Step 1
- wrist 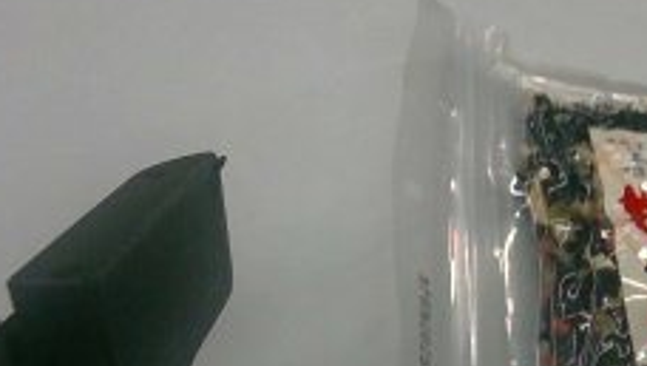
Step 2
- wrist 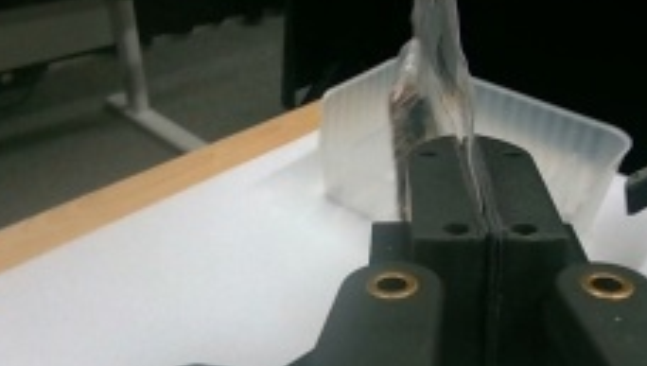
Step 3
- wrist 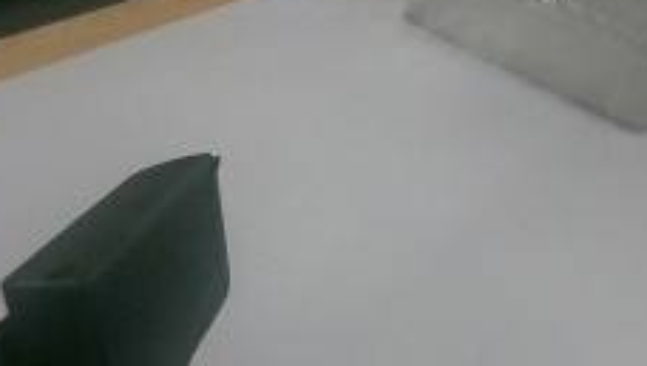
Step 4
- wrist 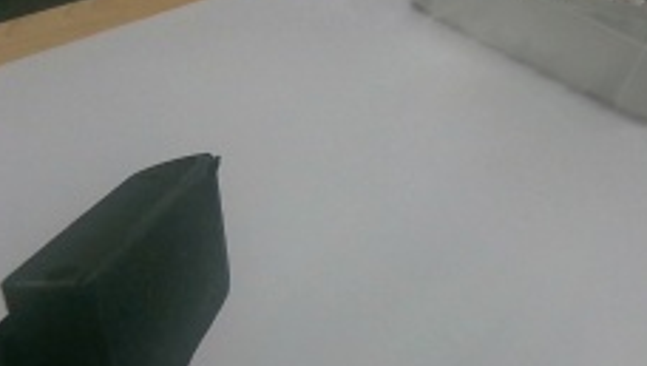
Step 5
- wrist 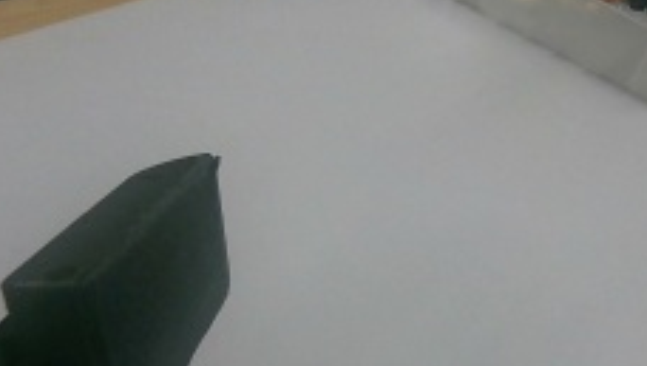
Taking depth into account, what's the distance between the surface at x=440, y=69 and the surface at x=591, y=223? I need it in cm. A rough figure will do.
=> 15
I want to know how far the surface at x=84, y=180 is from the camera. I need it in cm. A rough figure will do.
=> 31
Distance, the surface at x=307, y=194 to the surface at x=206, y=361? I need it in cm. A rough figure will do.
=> 10
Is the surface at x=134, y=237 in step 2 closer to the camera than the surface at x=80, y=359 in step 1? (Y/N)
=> N
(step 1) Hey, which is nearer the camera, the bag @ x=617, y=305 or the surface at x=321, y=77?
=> bag @ x=617, y=305
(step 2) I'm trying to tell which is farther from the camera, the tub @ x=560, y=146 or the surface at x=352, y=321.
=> tub @ x=560, y=146
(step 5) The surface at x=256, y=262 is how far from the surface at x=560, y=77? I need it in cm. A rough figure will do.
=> 25
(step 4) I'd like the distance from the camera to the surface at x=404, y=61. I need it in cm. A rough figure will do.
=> 41
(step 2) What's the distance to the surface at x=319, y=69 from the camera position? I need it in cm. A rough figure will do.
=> 163
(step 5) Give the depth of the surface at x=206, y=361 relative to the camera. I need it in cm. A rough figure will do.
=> 24
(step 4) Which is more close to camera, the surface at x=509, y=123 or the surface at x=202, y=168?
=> surface at x=202, y=168
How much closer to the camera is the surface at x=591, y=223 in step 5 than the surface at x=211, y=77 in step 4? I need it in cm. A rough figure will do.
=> 8
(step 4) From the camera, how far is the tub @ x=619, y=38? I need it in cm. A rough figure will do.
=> 36
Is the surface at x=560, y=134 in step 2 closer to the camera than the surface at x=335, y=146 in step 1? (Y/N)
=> N
